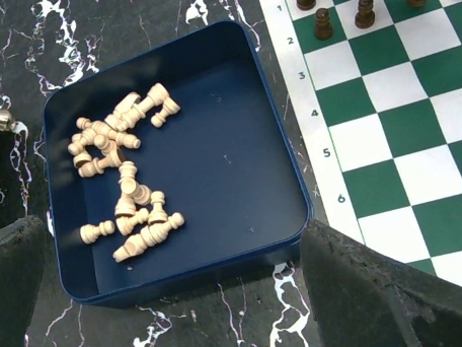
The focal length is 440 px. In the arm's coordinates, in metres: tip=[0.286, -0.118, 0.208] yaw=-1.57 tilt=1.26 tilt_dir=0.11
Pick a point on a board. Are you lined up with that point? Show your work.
Board: at (453, 100)
Where the gripper would land, going straight down: (261, 290)
Offset right in the picture ≈ 0.149 m
Offset up in the picture ≈ 0.128 m
Picture right, in the arm's axes = (cos(yaw), sin(yaw)) = (cos(-1.57), sin(-1.57)) = (0.001, -1.000)
Picture up, in the arm's axes = (-sin(yaw), cos(yaw)) = (1.000, 0.001)
Move = offset right × picture right + offset up × picture up = 0.149 × (0.001, -1.000) + 0.128 × (1.000, 0.001) = (0.128, -0.149) m
New position = tip + move = (0.286, -0.118) + (0.128, -0.149) = (0.414, -0.267) m
Distance to move = √(0.128² + (-0.149)²) = 0.196 m
Lined up (within 0.02 m)? 0.196 ≥ 0.02, so no
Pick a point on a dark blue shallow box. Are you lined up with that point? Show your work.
Dark blue shallow box: at (214, 158)
Where the gripper would land, going straight down: (261, 290)
Offset right in the picture ≈ -0.032 m
Offset up in the picture ≈ 0.108 m
Picture right, in the arm's axes = (cos(yaw), sin(yaw)) = (cos(-1.57), sin(-1.57)) = (0.001, -1.000)
Picture up, in the arm's axes = (-sin(yaw), cos(yaw)) = (1.000, 0.001)
Move = offset right × picture right + offset up × picture up = -0.032 × (0.001, -1.000) + 0.108 × (1.000, 0.001) = (0.108, 0.032) m
New position = tip + move = (0.286, -0.118) + (0.108, 0.032) = (0.394, -0.086) m
Distance to move = √(0.108² + 0.032²) = 0.113 m
Lined up (within 0.02 m)? 0.113 ≥ 0.02, so no
